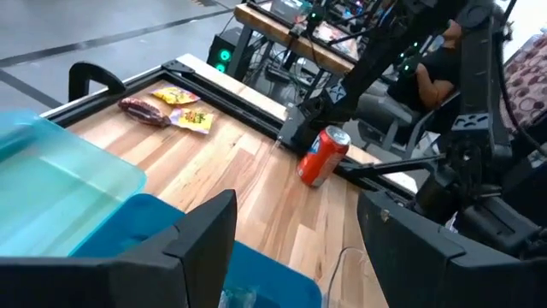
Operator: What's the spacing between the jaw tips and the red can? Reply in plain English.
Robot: Around 43cm, I'd say.
